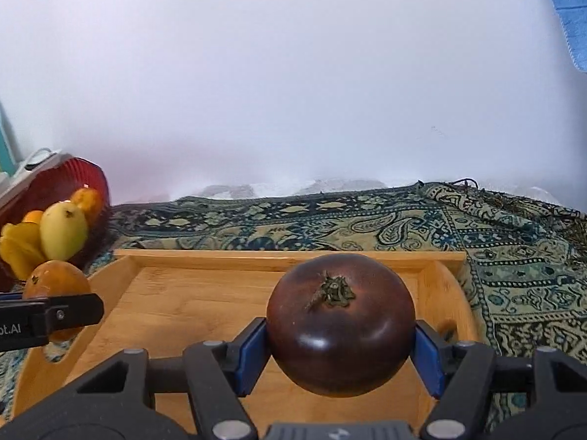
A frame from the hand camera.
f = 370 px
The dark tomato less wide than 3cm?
no

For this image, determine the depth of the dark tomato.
11.5cm

